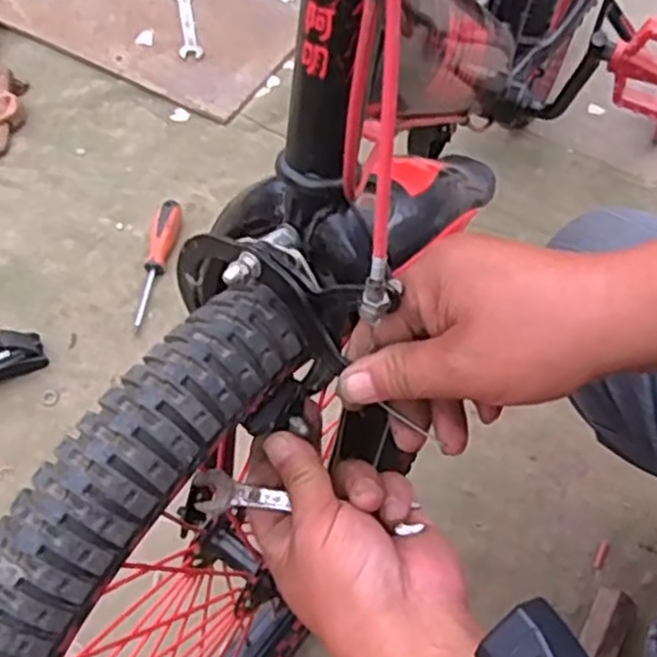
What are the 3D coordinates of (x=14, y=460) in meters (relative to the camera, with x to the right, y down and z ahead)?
(-0.355, 0.150, 0.864)

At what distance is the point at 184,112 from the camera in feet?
3.750

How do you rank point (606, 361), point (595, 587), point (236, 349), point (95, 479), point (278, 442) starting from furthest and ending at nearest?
point (595, 587) → point (278, 442) → point (236, 349) → point (95, 479) → point (606, 361)

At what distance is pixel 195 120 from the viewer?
113.4 cm

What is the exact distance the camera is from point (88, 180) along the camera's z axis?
108.7 centimetres

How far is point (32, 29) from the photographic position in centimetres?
124.9

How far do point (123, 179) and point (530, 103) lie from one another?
0.594 m

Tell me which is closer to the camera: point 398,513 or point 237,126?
point 398,513

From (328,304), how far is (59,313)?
70.3cm

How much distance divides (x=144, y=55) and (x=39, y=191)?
0.286 metres

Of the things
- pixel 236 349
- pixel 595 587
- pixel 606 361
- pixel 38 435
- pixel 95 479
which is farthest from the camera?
pixel 38 435

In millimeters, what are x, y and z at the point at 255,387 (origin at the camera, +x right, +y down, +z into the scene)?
(-34, 27, 352)

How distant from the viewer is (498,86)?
73.2 centimetres

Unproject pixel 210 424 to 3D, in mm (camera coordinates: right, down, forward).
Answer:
(-52, 43, 337)

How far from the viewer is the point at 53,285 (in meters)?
0.983

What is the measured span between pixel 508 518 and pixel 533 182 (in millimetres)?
487

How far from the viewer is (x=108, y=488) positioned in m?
0.317

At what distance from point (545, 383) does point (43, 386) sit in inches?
29.33

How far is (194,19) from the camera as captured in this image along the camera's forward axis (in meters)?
1.244

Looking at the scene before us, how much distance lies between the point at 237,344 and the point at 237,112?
851 mm

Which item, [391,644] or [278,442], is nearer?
[391,644]

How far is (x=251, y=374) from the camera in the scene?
1.152ft

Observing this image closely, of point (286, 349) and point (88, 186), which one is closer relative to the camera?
point (286, 349)
